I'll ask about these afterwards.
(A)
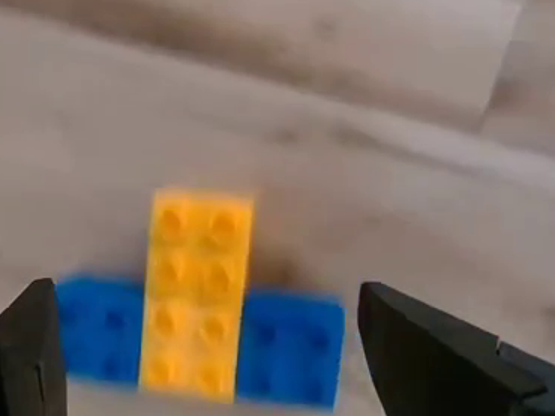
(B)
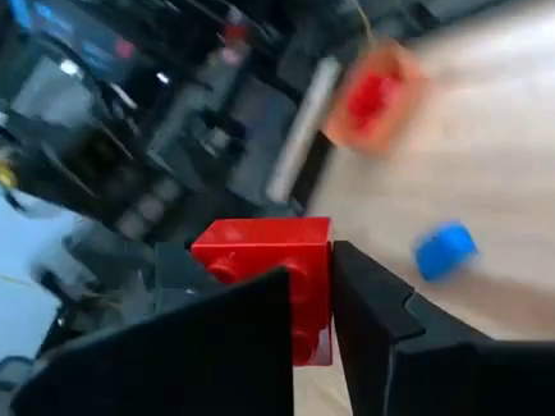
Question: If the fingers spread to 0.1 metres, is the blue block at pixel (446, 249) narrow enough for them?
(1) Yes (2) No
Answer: 1

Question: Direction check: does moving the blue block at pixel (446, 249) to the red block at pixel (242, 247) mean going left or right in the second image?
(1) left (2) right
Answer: 1

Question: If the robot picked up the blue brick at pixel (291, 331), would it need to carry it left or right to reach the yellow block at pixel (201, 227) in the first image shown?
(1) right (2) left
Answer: 2

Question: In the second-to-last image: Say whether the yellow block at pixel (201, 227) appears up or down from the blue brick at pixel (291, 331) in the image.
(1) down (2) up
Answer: 2

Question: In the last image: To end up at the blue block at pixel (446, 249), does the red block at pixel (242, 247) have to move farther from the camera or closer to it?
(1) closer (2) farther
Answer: 2

